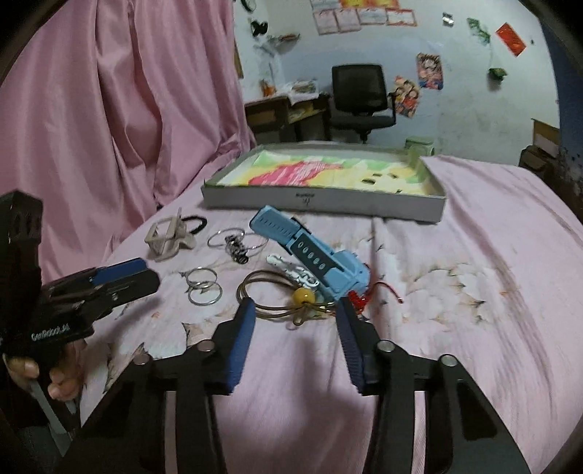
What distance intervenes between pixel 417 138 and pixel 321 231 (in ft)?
6.411

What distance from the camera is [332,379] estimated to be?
4.64 inches

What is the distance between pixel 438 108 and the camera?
1.429 meters

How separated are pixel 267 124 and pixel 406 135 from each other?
1.445 meters

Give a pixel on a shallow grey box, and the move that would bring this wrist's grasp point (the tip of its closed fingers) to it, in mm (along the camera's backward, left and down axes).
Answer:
(324,202), offset (-140, -37, -89)

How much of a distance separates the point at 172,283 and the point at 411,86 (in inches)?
87.70

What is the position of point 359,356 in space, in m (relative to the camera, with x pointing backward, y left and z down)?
(-0.073, -0.024, 0.041)

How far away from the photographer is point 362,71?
4.498 feet

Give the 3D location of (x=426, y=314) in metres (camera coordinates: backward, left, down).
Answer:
(-0.143, -0.101, 0.052)

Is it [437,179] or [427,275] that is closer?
[427,275]

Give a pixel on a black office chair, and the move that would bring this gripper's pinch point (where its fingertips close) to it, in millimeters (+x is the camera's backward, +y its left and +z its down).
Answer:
[360, 95], offset (-1355, -554, -1276)

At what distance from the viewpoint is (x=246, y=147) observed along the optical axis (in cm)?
104.0

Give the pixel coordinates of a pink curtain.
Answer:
(120, 109)

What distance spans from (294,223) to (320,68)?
2.132 metres

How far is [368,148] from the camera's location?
430 mm

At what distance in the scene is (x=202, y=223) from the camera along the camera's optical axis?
0.284 metres

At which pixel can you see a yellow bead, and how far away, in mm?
(304, 296), 166 mm

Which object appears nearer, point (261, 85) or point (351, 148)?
point (351, 148)

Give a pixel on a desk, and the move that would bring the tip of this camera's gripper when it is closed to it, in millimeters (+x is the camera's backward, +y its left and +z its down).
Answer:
[276,113], offset (-829, 81, -684)

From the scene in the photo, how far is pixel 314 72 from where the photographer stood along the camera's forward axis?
1596mm

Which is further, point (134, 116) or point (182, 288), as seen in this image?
point (134, 116)

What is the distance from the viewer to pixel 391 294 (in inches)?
6.14

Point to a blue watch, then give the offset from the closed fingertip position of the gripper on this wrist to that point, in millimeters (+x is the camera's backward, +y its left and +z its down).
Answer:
(321,255), offset (-34, -19, -30)
